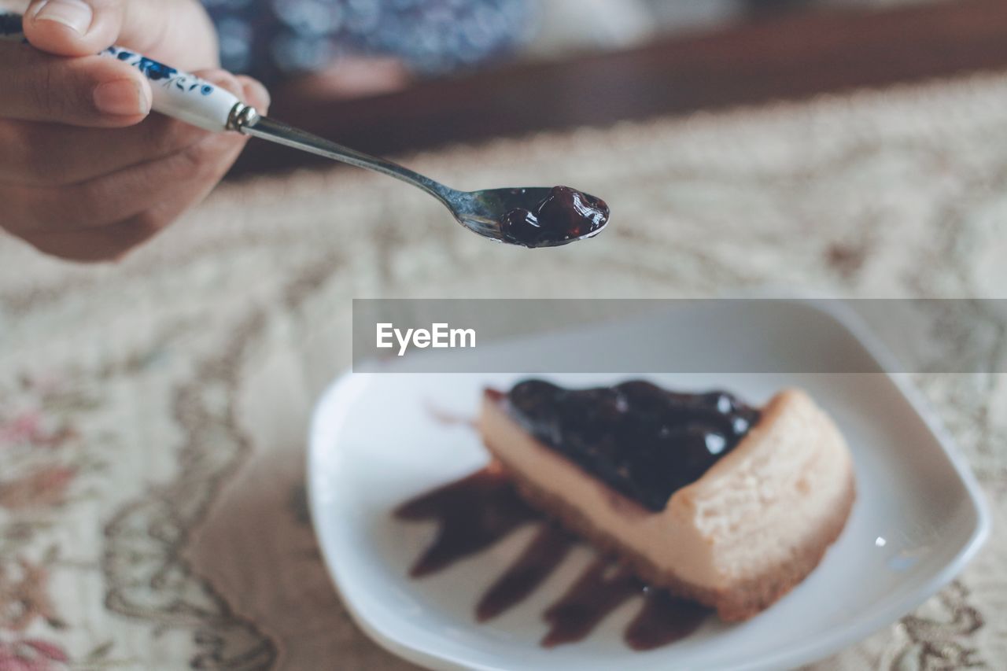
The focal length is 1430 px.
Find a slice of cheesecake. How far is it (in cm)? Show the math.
Position in the image: (682, 483)
Endpoints: (479, 428), (842, 525)
Apparent size = sqrt((842 - 479)**2 + (525 - 428)**2) = 376 px
Real size ~ 10.0 cm
Distance = focal length * real size / apparent size = 1430 * 10.0 / 376 = 38.0 cm
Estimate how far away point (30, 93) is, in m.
0.353
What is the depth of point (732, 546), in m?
0.365
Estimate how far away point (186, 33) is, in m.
0.418
